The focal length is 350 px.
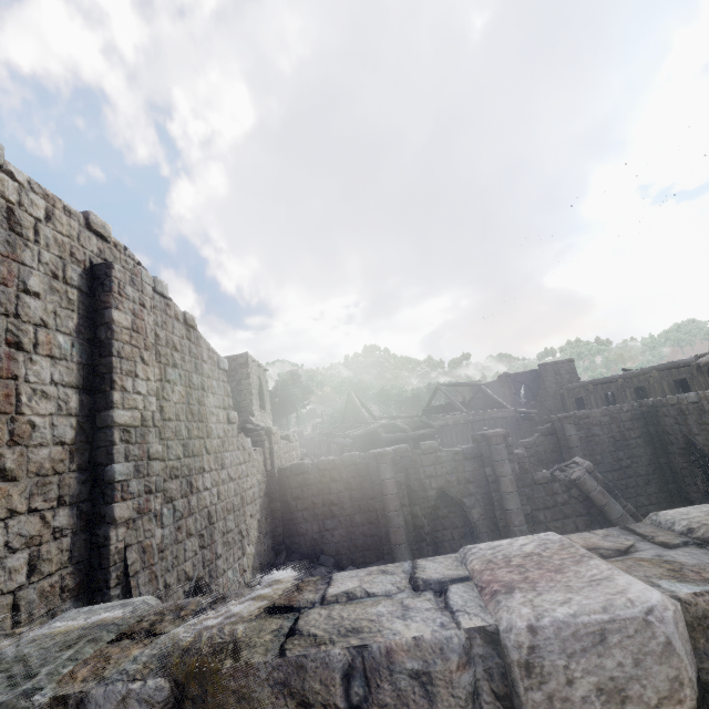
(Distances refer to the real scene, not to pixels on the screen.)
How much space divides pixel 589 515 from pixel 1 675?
17344mm

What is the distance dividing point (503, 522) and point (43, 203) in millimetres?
16602

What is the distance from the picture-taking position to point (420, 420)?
29375 mm

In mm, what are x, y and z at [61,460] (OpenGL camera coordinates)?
(-4733, -1709, -5727)

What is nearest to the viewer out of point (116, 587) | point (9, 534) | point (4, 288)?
point (9, 534)

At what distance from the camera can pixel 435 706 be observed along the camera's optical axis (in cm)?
124

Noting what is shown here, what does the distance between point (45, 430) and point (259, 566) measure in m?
9.63

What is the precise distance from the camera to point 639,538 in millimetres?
1753

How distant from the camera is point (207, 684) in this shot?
50.8 inches

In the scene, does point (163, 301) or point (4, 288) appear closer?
point (4, 288)

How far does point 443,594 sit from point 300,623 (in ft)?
2.08

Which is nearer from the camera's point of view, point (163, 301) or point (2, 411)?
point (2, 411)

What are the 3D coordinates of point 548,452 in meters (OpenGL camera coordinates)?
(10.57, -5.33, -19.27)

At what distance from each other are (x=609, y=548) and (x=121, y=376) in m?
7.74

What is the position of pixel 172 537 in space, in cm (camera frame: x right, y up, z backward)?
(-417, -420, -812)

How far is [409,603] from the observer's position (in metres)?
1.53

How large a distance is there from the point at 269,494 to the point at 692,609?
15.3 meters

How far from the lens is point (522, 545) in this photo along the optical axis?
73.2 inches

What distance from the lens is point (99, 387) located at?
6621 millimetres

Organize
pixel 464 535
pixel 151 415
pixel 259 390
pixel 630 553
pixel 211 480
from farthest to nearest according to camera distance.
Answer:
pixel 259 390 → pixel 464 535 → pixel 211 480 → pixel 151 415 → pixel 630 553

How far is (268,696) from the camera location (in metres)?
1.28

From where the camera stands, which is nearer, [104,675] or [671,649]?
[671,649]

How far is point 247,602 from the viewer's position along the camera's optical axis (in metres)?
1.60
